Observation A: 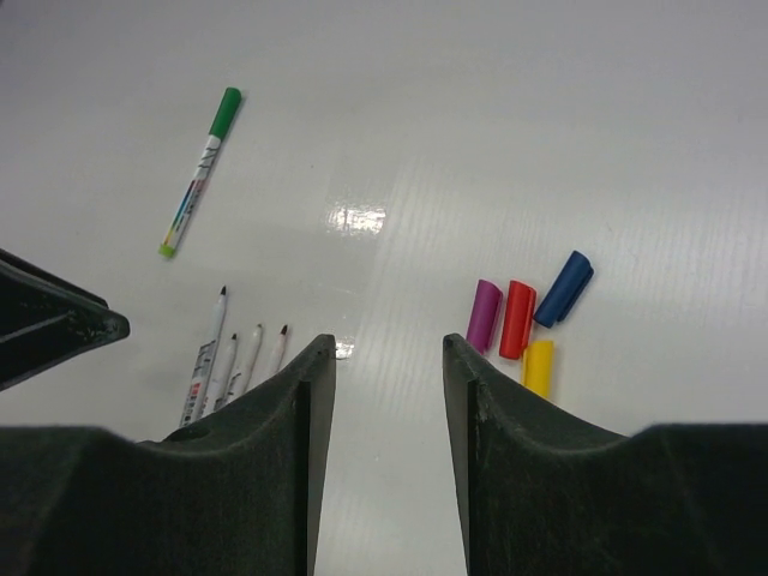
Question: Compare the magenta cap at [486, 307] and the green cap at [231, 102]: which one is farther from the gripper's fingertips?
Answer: The green cap.

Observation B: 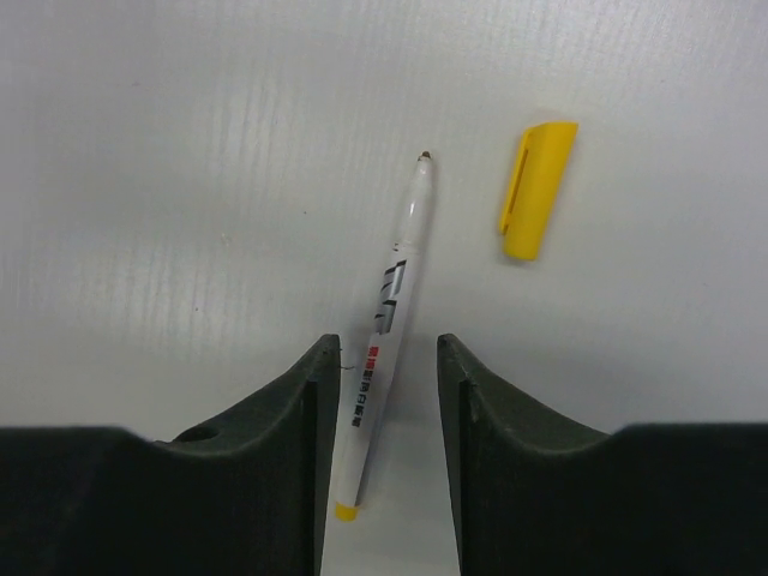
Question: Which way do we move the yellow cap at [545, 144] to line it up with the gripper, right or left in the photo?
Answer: Left.

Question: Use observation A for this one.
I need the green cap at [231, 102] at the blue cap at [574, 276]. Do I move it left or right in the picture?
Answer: Right.

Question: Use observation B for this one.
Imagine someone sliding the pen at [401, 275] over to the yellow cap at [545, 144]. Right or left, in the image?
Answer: Right.

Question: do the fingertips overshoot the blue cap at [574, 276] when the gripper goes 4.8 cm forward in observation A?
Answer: No.

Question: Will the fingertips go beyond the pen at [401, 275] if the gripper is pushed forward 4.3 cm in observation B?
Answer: Yes.

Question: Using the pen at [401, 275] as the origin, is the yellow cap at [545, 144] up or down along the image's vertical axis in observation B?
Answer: Up.

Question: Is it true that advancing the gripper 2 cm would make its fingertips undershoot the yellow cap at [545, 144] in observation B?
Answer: Yes.

